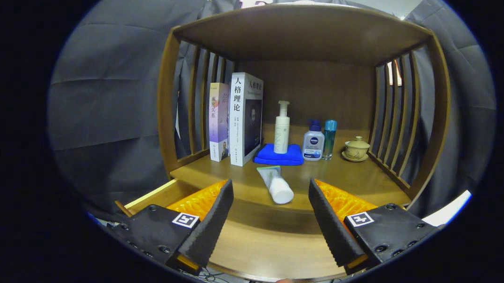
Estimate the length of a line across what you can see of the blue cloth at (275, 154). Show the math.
Physical size ≈ 12.5 cm
Edge pixels: (256, 154), (301, 154)
Apparent size = 301 - 256 = 45 px
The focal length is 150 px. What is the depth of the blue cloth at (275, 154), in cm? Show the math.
Depth = focal length · physical size / apparent size = 150 · 12.5 / 45 = 41.7 cm
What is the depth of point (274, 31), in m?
0.297
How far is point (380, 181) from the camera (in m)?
0.280
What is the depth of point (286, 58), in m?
0.505
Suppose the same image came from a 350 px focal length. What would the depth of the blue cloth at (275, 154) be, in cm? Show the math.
Depth = focal length · physical size / apparent size = 350 · 12.5 / 45 = 97.2 cm
